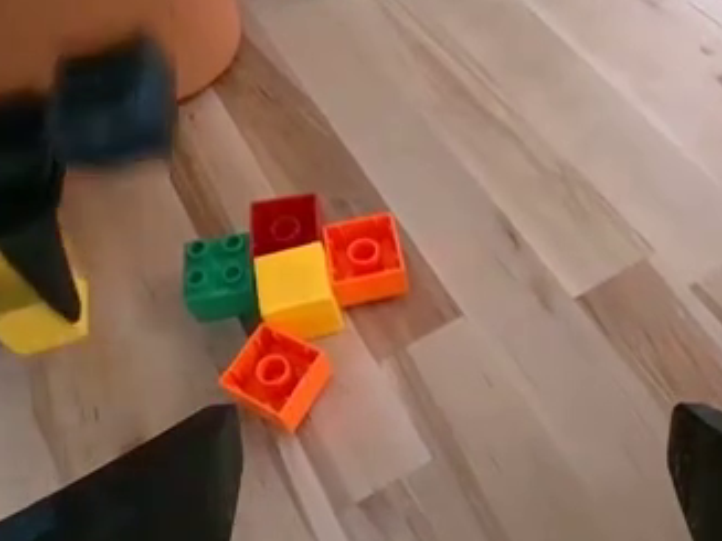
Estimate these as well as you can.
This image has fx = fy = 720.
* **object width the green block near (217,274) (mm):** 31
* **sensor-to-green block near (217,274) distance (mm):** 318
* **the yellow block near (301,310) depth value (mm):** 295
